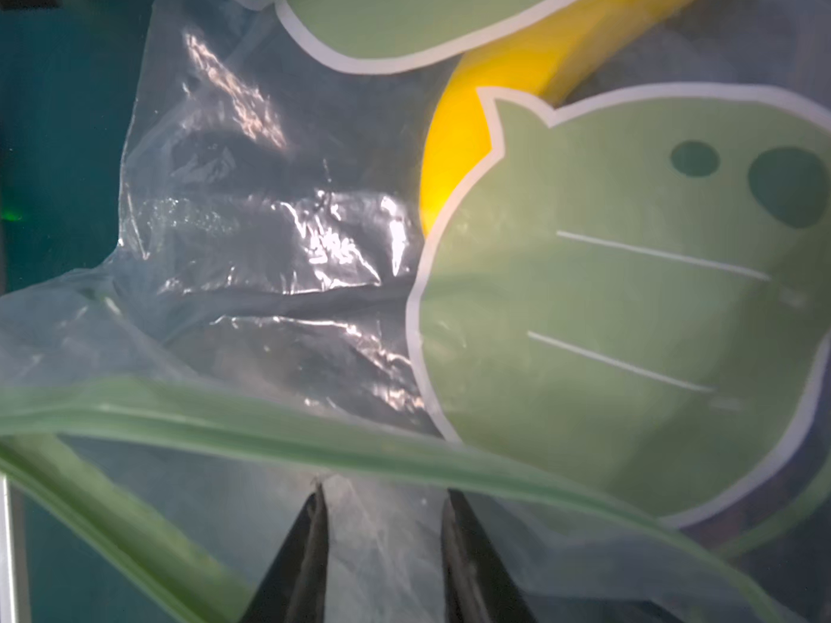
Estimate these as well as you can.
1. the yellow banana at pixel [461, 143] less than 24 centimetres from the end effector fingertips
Yep
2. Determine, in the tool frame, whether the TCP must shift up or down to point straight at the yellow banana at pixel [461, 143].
Up
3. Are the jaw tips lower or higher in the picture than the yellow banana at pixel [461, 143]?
Lower
